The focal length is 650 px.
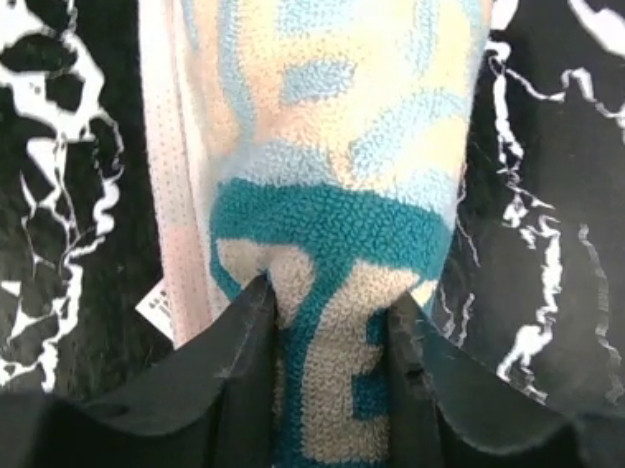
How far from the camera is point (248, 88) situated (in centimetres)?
12.4

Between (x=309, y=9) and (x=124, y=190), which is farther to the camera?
(x=124, y=190)

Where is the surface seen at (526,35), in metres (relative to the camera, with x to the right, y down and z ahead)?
(0.067, -0.062, 0.197)

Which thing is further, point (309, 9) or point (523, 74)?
point (523, 74)

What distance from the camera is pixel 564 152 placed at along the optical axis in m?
0.202

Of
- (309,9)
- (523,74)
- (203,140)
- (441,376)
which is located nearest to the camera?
(441,376)

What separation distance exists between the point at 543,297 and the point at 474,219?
0.116ft

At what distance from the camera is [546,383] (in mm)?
204

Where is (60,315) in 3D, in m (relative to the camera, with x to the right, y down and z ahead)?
(-0.063, 0.020, 0.164)

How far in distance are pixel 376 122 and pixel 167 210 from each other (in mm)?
68

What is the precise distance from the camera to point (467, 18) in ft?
0.412

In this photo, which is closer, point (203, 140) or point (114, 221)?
point (203, 140)

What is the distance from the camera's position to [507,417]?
75mm

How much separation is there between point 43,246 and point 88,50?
0.050 m

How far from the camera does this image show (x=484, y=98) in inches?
7.63

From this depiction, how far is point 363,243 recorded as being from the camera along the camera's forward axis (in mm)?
119

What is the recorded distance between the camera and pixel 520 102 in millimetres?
197

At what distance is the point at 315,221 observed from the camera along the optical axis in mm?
119

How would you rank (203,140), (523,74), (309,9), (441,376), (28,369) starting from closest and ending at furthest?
(441,376) → (309,9) → (203,140) → (28,369) → (523,74)

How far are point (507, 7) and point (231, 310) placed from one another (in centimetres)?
13.4

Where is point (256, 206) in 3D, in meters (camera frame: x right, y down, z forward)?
(-0.011, -0.005, 0.125)

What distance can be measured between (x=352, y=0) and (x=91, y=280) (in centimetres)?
9.7

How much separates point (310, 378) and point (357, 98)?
53mm
